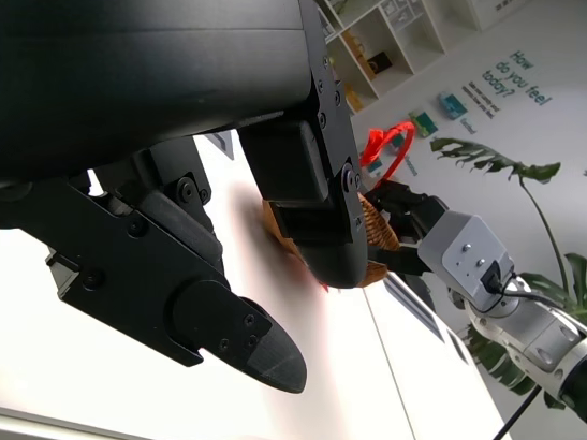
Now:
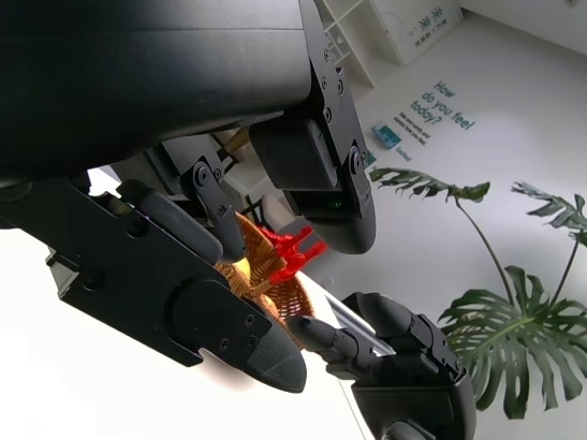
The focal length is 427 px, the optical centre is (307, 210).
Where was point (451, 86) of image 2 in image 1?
[529, 57]
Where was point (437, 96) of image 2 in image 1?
[513, 66]
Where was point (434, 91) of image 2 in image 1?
[510, 61]
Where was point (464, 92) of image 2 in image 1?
[543, 65]
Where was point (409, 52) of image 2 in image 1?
[488, 16]
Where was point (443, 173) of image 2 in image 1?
[509, 149]
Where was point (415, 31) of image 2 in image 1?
out of view
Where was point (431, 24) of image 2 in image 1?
out of view
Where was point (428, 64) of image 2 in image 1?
[507, 31]
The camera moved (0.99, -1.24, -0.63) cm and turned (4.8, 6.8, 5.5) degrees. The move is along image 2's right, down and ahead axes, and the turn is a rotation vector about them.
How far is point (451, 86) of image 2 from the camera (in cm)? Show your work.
Same point in image 1: (529, 57)
Lens distortion: small
Without the rotation = (529, 57) rotated by (-4.8, -6.8, -5.5) degrees = (451, 86)
Parallax in x = 451 − 451 = 0 px, too small to triangulate
Depth ≈ 324.4 cm
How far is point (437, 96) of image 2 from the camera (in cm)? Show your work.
Same point in image 1: (513, 66)
Lens distortion: small
Without the rotation = (513, 66) rotated by (-4.8, -6.8, -5.5) degrees = (438, 95)
Parallax in x = 438 − 437 = 1 px, too small to triangulate
Depth ≈ 326.1 cm
